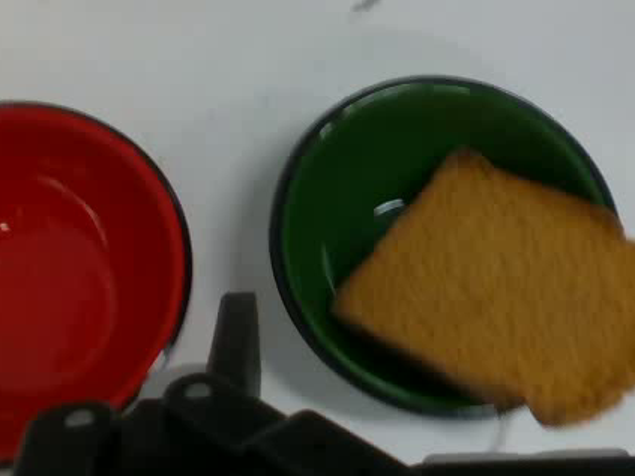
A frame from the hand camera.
The distance between the camera and the surface at [488, 62] comes out to 40.3cm.
Measured from the camera, the closer of the surface at [294, 12] and the surface at [8, 326] is the surface at [8, 326].
Measured in 3D, the distance from the surface at [294, 12] to the surface at [8, 326] is 18.2cm.
In camera coordinates, the surface at [294, 132] has a depth of 38.2cm.
From the viewpoint of this photo, the surface at [95, 225] is 34.2cm away.
The surface at [131, 12] is at a depth of 39.2cm.
Relative to the camera, the surface at [266, 144] sits at a depth of 37.8cm.
The Euclidean distance from the surface at [95, 225] to the surface at [294, 132] measures 9.3cm.
